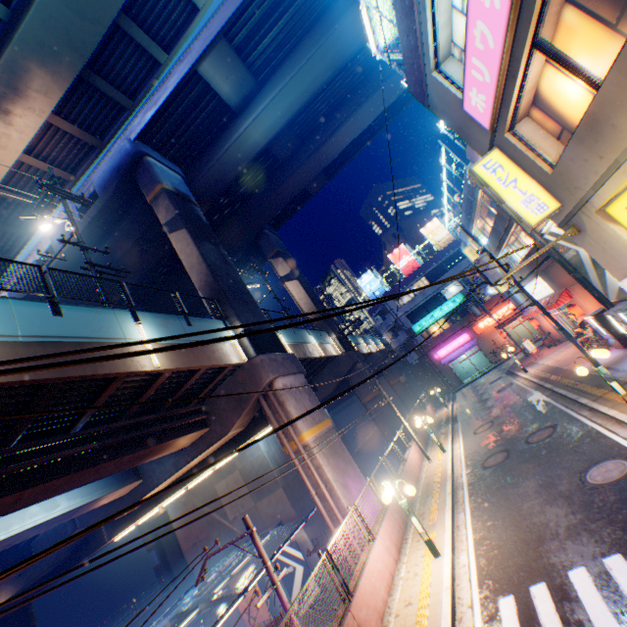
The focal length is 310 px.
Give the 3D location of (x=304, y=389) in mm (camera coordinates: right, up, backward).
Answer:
(-490, -3996, -16500)

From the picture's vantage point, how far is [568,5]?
5414mm

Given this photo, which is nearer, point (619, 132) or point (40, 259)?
point (619, 132)

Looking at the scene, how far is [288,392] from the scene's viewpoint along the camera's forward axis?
15047 millimetres

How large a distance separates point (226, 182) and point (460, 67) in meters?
19.6

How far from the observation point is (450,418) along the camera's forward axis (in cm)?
2558

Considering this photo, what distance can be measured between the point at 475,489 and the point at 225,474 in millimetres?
21460

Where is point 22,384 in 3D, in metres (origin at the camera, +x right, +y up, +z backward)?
(-6.89, -1.68, -7.41)

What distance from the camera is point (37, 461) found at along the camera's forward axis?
9.11m

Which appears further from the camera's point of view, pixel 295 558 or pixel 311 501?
pixel 311 501

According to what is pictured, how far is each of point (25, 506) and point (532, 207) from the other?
700 inches

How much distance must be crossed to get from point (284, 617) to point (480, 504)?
8.08 metres

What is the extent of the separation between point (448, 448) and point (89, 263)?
20266 millimetres

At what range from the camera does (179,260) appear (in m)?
31.3

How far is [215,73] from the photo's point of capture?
63.7 feet

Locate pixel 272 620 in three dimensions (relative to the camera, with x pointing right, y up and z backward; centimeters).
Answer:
(-118, -890, -909)

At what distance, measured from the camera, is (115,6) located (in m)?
12.9

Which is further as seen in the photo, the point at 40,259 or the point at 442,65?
the point at 40,259

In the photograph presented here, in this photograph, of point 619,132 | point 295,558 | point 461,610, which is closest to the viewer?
point 619,132

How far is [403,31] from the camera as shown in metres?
8.99

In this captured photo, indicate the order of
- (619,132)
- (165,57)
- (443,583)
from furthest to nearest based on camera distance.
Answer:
1. (165,57)
2. (443,583)
3. (619,132)

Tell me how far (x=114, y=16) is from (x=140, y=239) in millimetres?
13871

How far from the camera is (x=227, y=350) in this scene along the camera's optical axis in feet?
48.1
